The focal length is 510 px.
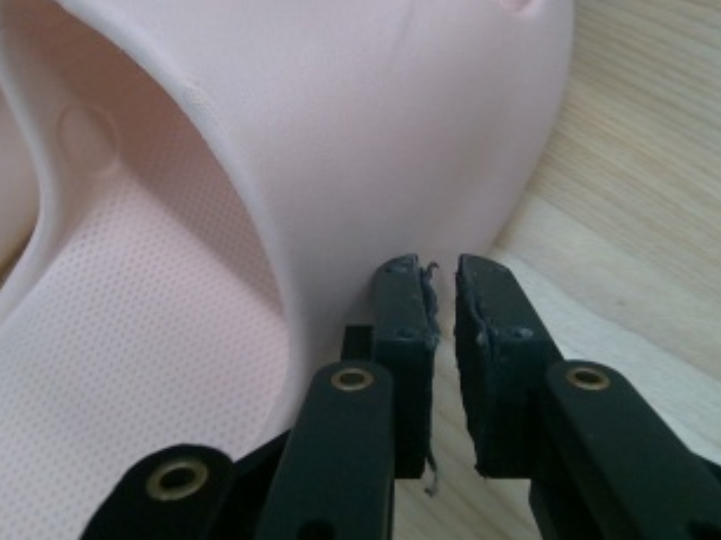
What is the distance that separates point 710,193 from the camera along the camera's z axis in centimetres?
13.2

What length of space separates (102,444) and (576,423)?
116mm

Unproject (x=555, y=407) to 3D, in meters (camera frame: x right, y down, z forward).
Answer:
(0.026, 0.018, 0.065)

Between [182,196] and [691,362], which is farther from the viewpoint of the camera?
[182,196]

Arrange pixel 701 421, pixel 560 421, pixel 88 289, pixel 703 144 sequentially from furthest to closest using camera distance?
pixel 88 289 → pixel 703 144 → pixel 701 421 → pixel 560 421

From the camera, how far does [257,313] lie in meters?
0.141

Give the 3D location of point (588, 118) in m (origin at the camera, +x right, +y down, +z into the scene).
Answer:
(0.068, -0.045, 0.146)

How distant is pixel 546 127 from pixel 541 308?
0.172ft

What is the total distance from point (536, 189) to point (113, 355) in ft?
0.427

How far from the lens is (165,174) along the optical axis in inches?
6.60

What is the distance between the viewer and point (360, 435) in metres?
0.061

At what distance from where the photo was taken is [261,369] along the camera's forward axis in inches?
5.12

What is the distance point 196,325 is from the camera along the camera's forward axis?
0.149 meters

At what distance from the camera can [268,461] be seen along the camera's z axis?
66 mm

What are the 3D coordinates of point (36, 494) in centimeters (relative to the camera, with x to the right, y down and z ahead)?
(-7.8, 5.4, 12.9)

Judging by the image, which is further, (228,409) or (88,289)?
(88,289)

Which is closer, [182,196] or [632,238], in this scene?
[632,238]

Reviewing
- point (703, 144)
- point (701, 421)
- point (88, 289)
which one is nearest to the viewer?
point (701, 421)

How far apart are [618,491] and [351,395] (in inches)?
1.31

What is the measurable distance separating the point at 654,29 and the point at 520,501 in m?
0.145

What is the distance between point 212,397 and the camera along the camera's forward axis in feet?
0.424

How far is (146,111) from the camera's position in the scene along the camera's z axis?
0.551 ft

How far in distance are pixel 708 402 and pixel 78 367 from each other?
0.168m
